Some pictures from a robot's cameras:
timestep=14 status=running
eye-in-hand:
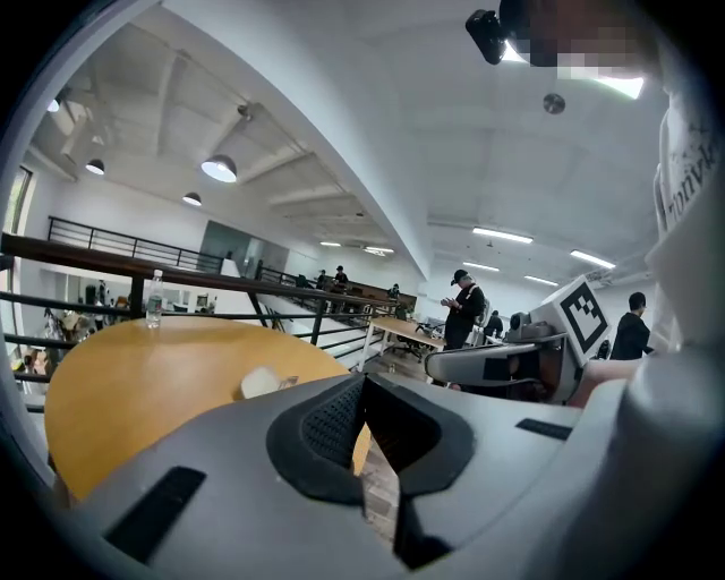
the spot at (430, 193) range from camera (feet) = 11.2
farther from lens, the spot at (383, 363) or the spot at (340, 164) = spot at (383, 363)
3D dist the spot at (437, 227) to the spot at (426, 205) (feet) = 3.2
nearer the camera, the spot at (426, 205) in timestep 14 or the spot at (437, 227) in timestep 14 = spot at (426, 205) in timestep 14
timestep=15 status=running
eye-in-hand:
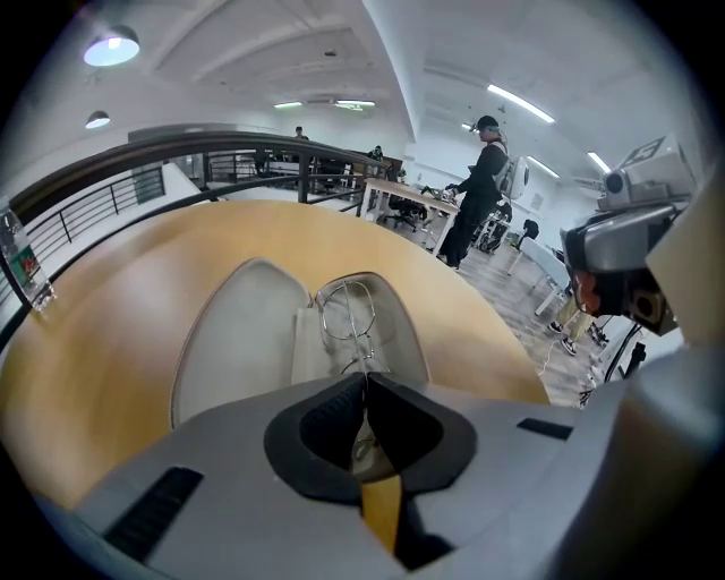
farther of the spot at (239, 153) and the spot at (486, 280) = spot at (239, 153)
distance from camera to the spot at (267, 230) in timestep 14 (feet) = 19.8
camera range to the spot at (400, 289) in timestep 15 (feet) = 0.8
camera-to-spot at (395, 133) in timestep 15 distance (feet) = 13.7
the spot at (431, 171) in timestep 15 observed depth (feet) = 15.8
